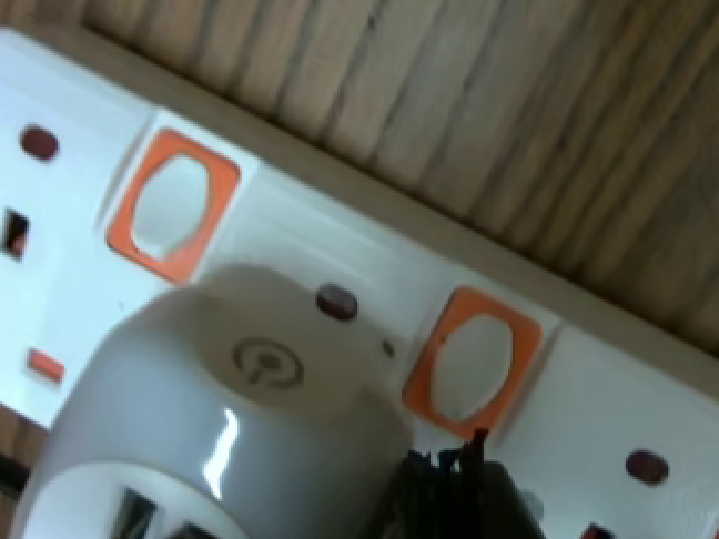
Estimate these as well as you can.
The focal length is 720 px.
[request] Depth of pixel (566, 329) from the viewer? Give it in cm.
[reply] 11.1
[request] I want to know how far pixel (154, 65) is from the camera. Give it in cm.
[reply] 13.7
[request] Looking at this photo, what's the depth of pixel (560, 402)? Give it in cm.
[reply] 11.1
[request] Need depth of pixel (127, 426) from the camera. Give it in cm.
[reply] 9.2
